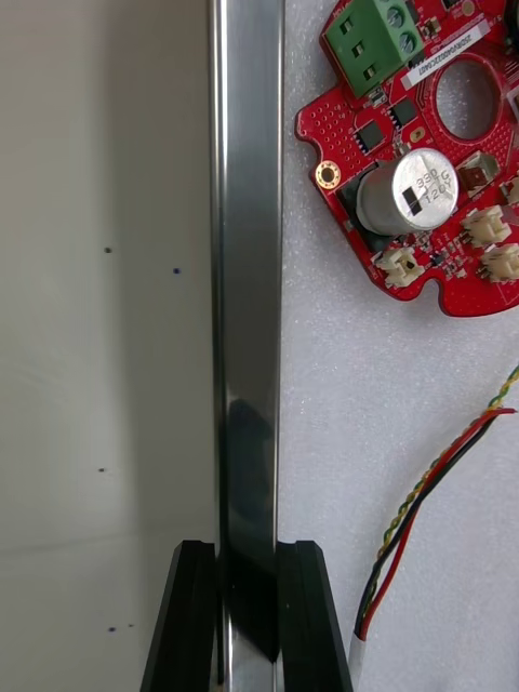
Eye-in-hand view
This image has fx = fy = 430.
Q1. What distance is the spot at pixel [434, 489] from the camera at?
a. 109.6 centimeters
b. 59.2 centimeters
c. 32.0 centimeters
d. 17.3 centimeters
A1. d

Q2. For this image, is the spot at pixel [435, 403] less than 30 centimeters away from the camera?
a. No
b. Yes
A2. b

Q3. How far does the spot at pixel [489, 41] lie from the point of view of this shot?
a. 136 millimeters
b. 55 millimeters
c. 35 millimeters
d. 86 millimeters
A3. a

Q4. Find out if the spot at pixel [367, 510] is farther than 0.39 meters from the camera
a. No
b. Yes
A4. a

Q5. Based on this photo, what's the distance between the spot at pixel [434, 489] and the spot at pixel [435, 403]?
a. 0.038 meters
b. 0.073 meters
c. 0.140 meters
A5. a

